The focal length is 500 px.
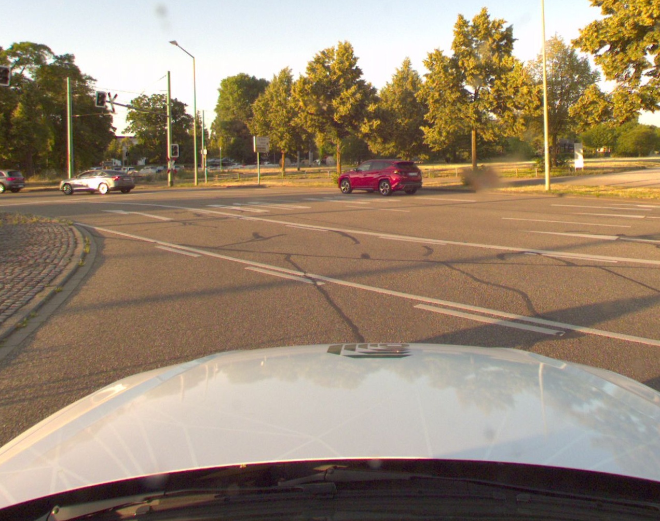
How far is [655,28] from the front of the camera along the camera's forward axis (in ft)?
53.8

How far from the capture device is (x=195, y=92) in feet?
120

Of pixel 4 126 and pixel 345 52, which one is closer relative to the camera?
pixel 345 52

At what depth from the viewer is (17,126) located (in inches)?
1562

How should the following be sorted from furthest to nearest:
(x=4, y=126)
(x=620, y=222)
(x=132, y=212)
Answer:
1. (x=4, y=126)
2. (x=132, y=212)
3. (x=620, y=222)

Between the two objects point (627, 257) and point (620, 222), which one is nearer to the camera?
point (627, 257)

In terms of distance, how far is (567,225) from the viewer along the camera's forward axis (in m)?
11.1

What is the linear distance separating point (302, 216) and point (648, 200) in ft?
40.3

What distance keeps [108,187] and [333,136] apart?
547 inches

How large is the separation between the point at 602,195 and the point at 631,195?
3.34ft

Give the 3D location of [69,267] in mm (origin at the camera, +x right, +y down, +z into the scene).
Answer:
(-3696, 45, 7623)

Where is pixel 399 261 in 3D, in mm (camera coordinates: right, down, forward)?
(1068, 3, 7710)

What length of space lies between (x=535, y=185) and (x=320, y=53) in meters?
16.7

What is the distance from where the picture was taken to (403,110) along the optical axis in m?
37.4

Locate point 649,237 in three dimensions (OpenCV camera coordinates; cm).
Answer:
(614, -41, 940)

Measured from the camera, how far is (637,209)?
14442mm

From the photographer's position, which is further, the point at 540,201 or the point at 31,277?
the point at 540,201

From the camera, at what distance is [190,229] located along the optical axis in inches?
471

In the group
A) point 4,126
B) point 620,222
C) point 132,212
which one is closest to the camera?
point 620,222

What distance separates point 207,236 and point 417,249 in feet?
14.9

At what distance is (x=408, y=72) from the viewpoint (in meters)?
37.8

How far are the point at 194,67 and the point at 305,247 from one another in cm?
3192

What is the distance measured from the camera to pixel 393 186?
71.6 ft
